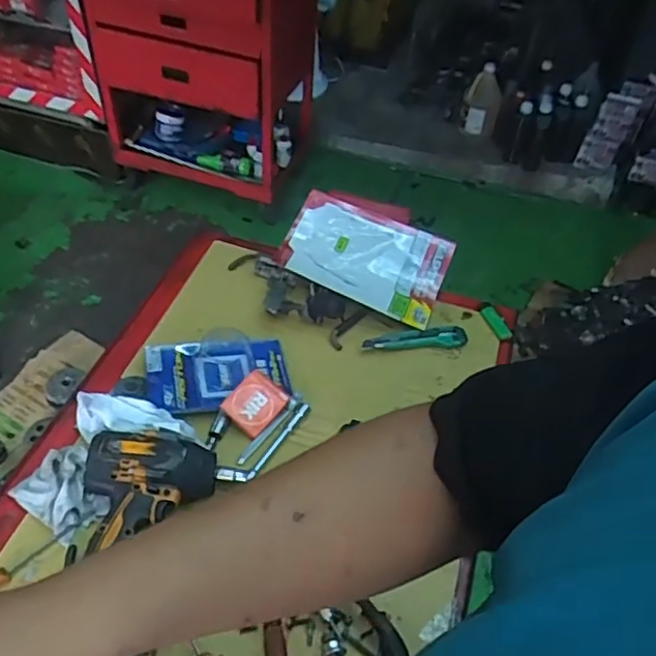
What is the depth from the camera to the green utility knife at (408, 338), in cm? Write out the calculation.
Opposite edges: (364, 341), (468, 338)
Actual span across the line of sight ≈ 16.5 cm
Span in pixels = sqrt((468 - 364)^2 + (341 - 338)^2) = 104 px
Focal length ≈ 650 px
Depth = focal length * actual span / span in pixels = 650 * 16.5 / 104 = 103.1 cm
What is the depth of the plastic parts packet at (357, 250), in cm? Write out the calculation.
Opposite edges: (290, 226), (439, 291)
Actual span across the line of sight ≈ 27.2 cm
Span in pixels = sqrt((439 - 290)^2 + (291 - 226)^2) = 163 px
Depth = focal length * actual span / span in pixels = 650 * 27.2 / 163 = 108.5 cm
